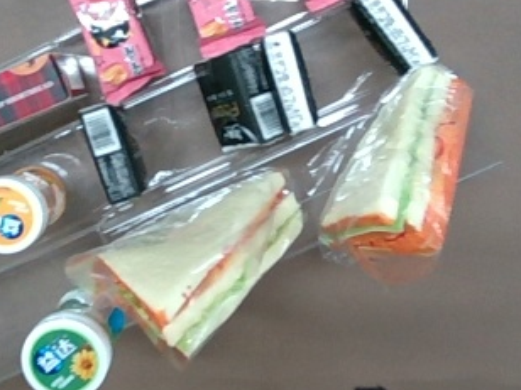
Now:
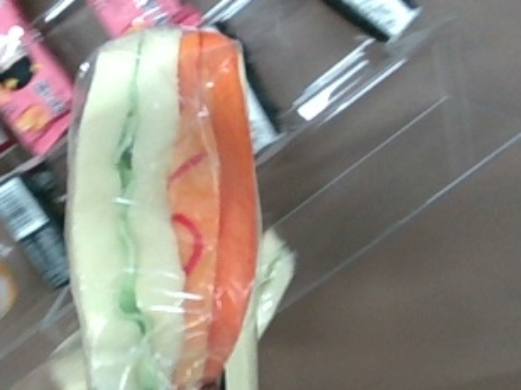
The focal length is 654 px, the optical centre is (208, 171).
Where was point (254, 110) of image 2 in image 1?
[301, 103]
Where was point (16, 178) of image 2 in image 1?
[106, 108]
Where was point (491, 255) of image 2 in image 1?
[441, 279]
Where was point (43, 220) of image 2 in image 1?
[118, 146]
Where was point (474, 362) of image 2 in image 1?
[408, 365]
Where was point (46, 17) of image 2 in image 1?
[137, 0]
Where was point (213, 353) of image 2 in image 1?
moved
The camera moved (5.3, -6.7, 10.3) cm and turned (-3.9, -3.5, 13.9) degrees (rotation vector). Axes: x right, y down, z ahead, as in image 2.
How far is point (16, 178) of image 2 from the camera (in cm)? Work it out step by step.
Same point in image 1: (106, 108)
Lens distortion: small
Corrected for the turn = (106, 108) rotated by (3.9, 3.5, -13.9) degrees = (128, 85)
Disparity in x = 128 - 16 = 112 px
Pixels from centre = 128 - 208 = -80 px
Depth = (focal length * move right - pixels from centre * move ahead) / disparity = (654 * 5.3 - (-80) * 10.3) / 112 = (3466.2 - (-824)) / 112 = 4290.2 / 112 = 38.3 cm
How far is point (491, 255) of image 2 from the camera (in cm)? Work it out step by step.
Same point in image 1: (441, 279)
Lens distortion: small
Corrected for the turn = (441, 279) rotated by (3.9, 3.5, -13.9) degrees = (499, 171)
Disparity in y = 171 - 255 = -84 px
Pixels from centre = 171 - 171 = 0 px
Depth = (focal length * move down - pixels from centre * move ahead) / disparity = (654 * (-6.7) - 0 * 10.3) / (-84) = (-4381.8 - 0) / (-84) = -4381.8 / (-84) = 52.2 cm
